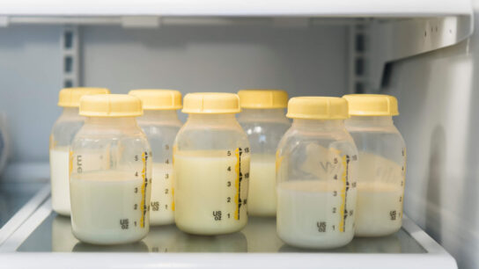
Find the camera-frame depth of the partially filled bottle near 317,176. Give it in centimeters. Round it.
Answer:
About 66 centimeters
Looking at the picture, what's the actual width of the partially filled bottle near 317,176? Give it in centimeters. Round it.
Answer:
About 6 centimeters
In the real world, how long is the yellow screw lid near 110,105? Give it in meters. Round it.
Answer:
About 0.05 meters
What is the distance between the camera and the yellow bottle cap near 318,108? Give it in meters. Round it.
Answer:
About 0.64 meters
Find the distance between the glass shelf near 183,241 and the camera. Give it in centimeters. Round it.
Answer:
About 68 centimeters
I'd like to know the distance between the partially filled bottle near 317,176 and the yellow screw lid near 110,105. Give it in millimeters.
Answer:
About 172 millimeters
